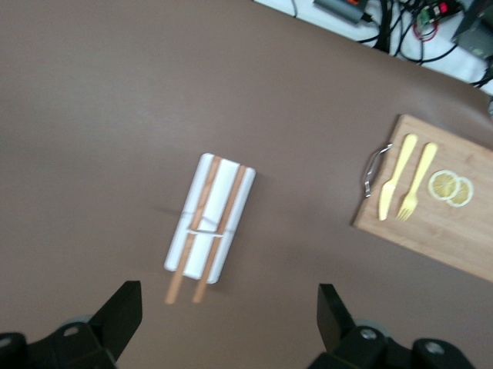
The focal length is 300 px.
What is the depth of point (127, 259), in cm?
58.7
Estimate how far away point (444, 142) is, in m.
0.58
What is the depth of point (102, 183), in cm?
57.4
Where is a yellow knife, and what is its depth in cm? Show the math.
Location: (411, 138)
Edges: (379, 216), (411, 134)
Size in pixels = sqrt((411 - 379)^2 + (216 - 134)^2) = 88 px
Physical size ≈ 17.1 cm
Distance = focal length * physical size / size in pixels = 300 * 17.1 / 88 = 58.3 cm
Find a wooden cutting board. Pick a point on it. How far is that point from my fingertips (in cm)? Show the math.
Where the fingertips would meet: pixel (230, 300), depth ≈ 16.4 cm
Wooden cutting board: pixel (454, 236), depth ≈ 59.5 cm
Forward = object depth - fingertip depth = 59.5 - 16.4 = 43.1 cm
Right of the fingertips ≈ 42.4 cm
Down from the fingertips ≈ 3.6 cm
Total distance = sqrt(forward^2 + right^2 + down^2) = sqrt(43.1^2 + 42.4^2 + 3.6^2) = 60.6 cm
